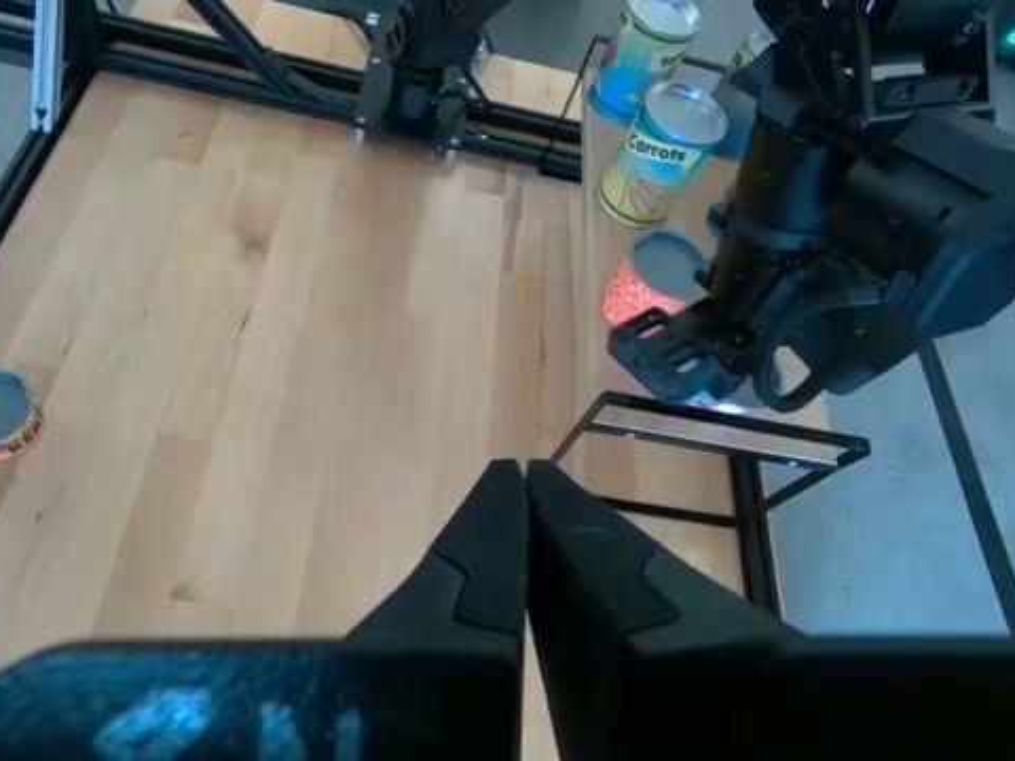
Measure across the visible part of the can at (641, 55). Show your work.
True span ≈ 5.7 cm
Edges: (613, 39), (668, 71)
Span in pixels = √((668 − 613)² + (71 − 39)²) = 64 px
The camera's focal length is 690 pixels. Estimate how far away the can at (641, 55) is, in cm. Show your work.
Distance from the camera = focal length × true span / span in pixels = 690 × 5.7 / 64 = 61.5 cm
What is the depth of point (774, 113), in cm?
30.9
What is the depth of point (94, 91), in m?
0.745
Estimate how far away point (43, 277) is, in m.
0.622
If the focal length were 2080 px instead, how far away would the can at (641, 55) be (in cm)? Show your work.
Distance from the camera = focal length × true span / span in pixels = 2080 × 5.7 / 64 = 185.2 cm
